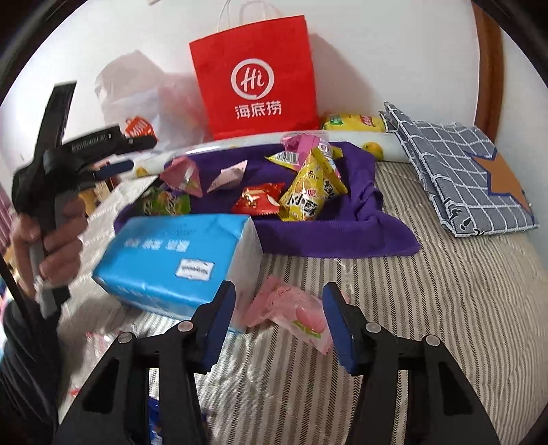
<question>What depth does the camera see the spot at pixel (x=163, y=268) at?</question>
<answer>about 13.5 centimeters</answer>
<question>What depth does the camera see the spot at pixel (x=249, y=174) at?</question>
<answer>about 32.8 centimeters</answer>
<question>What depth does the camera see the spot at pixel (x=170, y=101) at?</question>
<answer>about 34.9 centimeters</answer>
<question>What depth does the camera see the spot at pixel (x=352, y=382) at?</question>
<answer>about 11.3 centimeters</answer>
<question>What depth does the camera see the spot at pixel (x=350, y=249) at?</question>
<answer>about 18.7 centimeters</answer>
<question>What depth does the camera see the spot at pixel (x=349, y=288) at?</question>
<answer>about 17.2 centimeters</answer>
